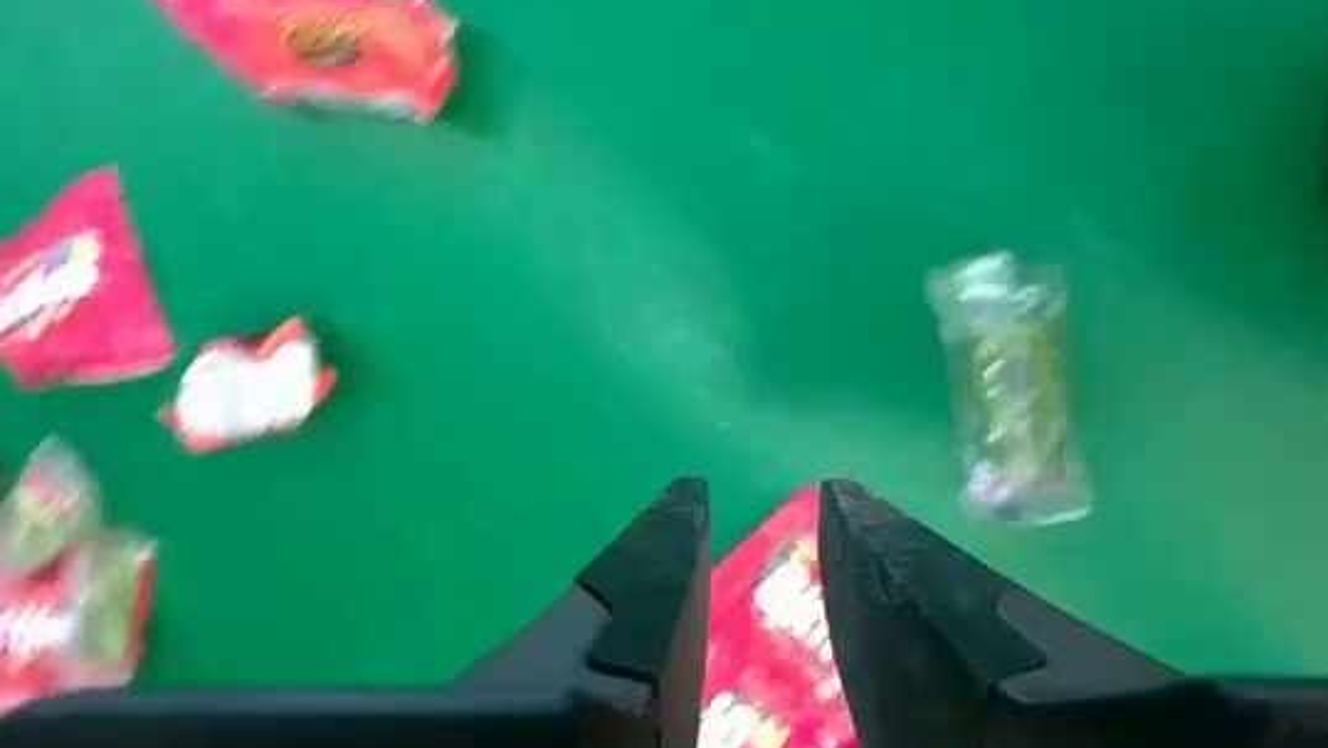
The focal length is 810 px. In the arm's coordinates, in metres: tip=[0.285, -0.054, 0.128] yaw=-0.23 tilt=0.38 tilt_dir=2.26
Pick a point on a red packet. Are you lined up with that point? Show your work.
Red packet: at (253, 388)
Going straight down, the gripper lands at: (879, 398)
Offset right in the image ≈ -0.200 m
Offset up in the image ≈ -0.003 m
Image right, in the arm's axes = (cos(yaw), sin(yaw)) = (cos(-0.23), sin(-0.23)) = (0.974, -0.228)
Image up, in the arm's axes = (-sin(yaw), cos(yaw)) = (0.228, 0.974)
Move = offset right × image right + offset up × image up = -0.200 × (0.974, -0.228) + (-0.003) × (0.228, 0.974) = (-0.195, 0.043) m
Target = tip + move = (0.285, -0.054) + (-0.195, 0.043) = (0.090, -0.011) m
Length of the move = √((-0.195)² + 0.043²) = 0.200 m
Lined up (within 0.02 m)? 0.200 ≥ 0.02, so no
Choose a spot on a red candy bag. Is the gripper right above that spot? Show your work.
Red candy bag: at (65, 322)
Going straight down, the gripper lands at: (879, 398)
Offset right in the image ≈ -0.284 m
Offset up in the image ≈ 0.018 m
Image right, in the arm's axes = (cos(yaw), sin(yaw)) = (cos(-0.23), sin(-0.23)) = (0.974, -0.228)
Image up, in the arm's axes = (-sin(yaw), cos(yaw)) = (0.228, 0.974)
Move = offset right × image right + offset up × image up = -0.284 × (0.974, -0.228) + 0.018 × (0.228, 0.974) = (-0.273, 0.082) m
Target = tip + move = (0.285, -0.054) + (-0.273, 0.082) = (0.012, 0.028) m
Length of the move = √((-0.273)² + 0.082²) = 0.285 m
Lined up (within 0.02 m)? 0.285 ≥ 0.02, so no
